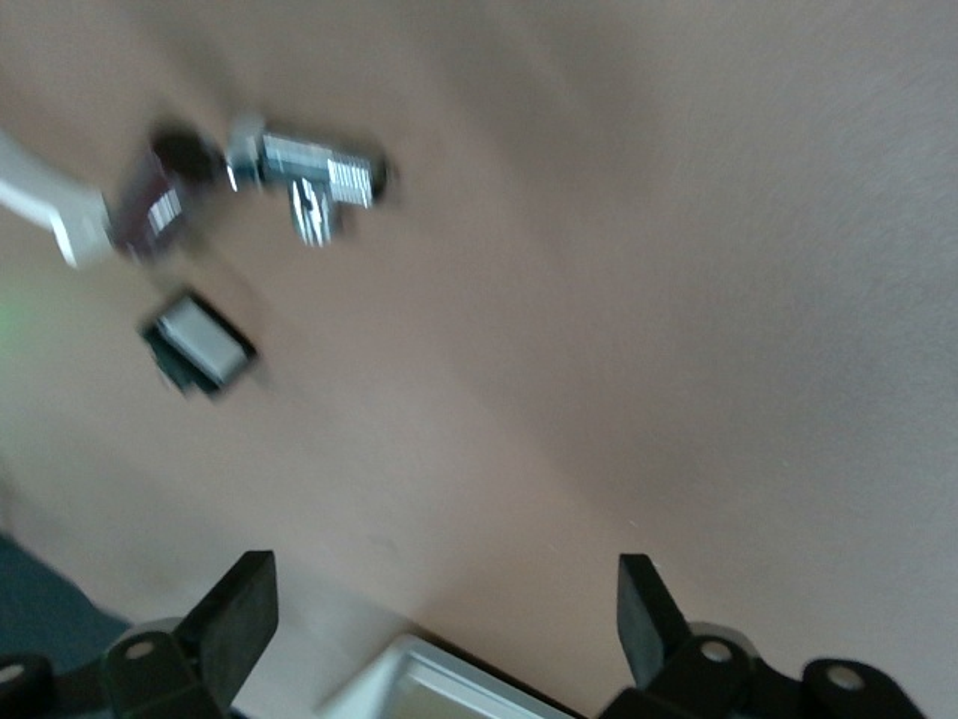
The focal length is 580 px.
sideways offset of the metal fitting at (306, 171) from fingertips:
Left by 2.3in.
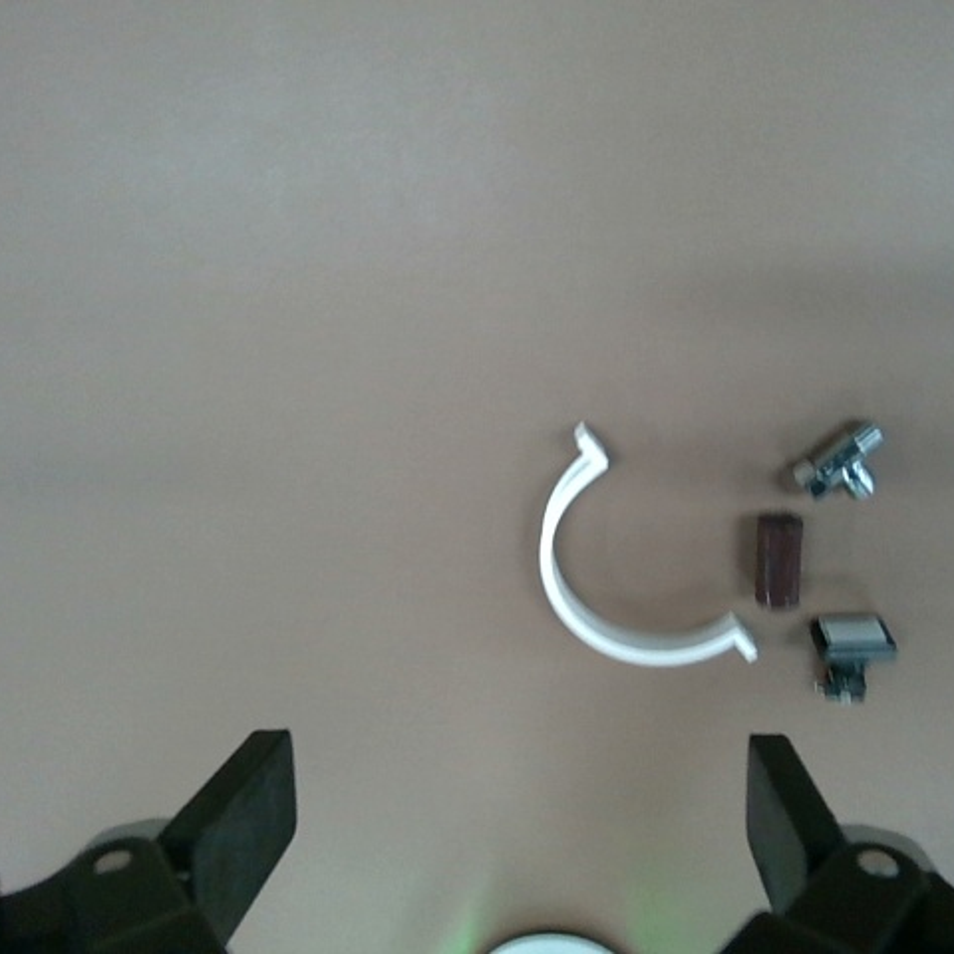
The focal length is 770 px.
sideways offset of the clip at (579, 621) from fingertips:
Right by 0.7in.
